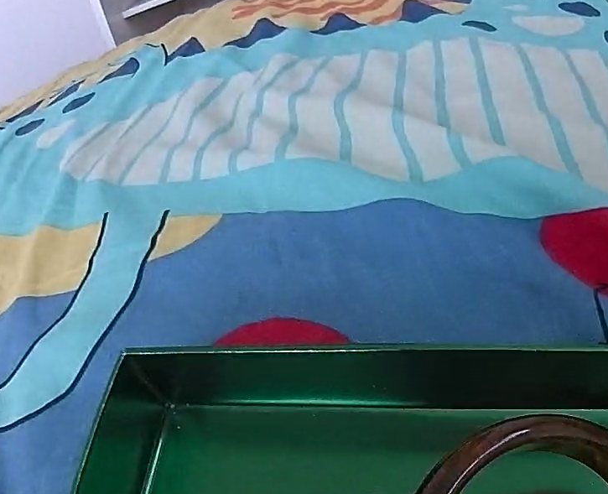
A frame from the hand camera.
Along the camera's viewing axis, the point at [581, 488] is 11.7 centimeters out.
Compared with the green tray seen at [536, 367], the point at [506, 160] is farther from the lens by 7.8 centimeters.
Checking the point at [448, 385] against the point at [287, 215], the farther from the camera turns out to be the point at [287, 215].
The depth of the point at [418, 160] is 23.6 centimeters.
The point at [123, 451] has a depth from the camera of 15.0 centimeters.
The range from the camera to the point at [529, 75] is 29.8 centimeters.
The vector from the green tray seen at [536, 367] to the point at [506, 160] has a length of 10.7 centimeters.
